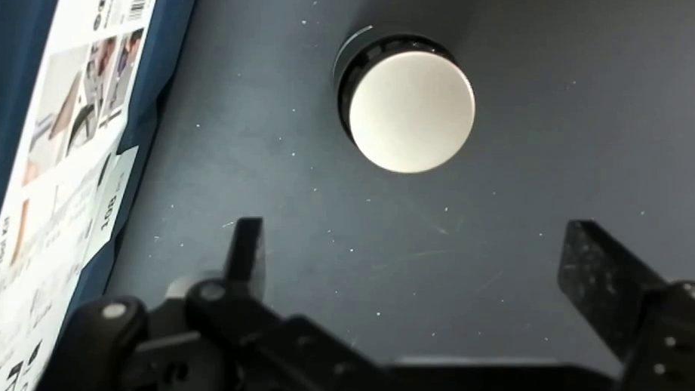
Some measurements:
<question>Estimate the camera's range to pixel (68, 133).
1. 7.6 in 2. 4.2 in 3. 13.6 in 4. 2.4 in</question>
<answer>1</answer>
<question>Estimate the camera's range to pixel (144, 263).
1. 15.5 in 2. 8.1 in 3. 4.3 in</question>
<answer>1</answer>
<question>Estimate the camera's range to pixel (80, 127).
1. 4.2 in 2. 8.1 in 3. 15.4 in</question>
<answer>2</answer>
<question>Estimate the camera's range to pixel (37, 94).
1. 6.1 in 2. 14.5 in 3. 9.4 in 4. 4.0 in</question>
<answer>1</answer>
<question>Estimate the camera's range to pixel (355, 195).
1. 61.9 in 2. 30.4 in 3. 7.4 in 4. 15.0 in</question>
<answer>4</answer>
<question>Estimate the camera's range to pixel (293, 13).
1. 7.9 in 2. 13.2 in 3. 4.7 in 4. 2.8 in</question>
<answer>2</answer>
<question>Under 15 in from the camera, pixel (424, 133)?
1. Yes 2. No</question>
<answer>1</answer>
